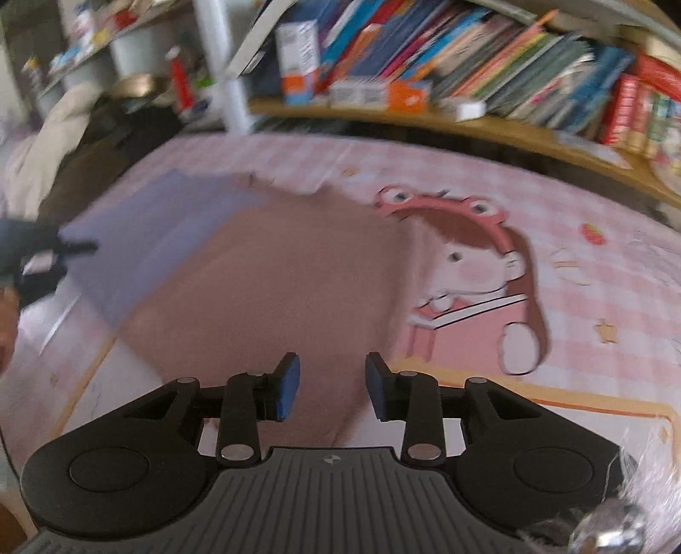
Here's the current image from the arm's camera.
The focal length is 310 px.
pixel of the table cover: (x=596, y=277)
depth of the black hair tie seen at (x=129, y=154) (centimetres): not in view
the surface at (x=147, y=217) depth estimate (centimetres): 35
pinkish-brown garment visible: true
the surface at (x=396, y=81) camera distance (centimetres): 40
